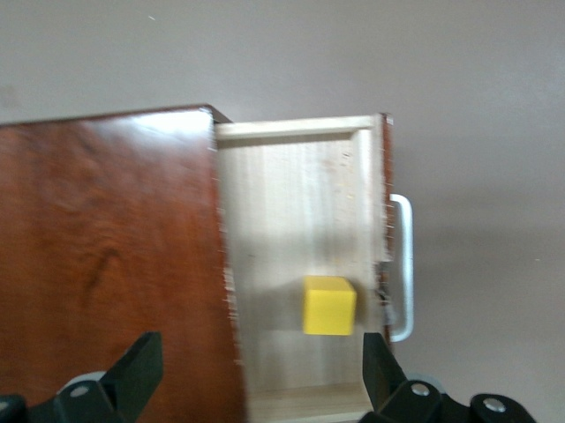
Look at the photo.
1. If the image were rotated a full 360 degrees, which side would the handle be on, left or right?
Right
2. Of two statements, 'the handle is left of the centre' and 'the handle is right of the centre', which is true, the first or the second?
The second
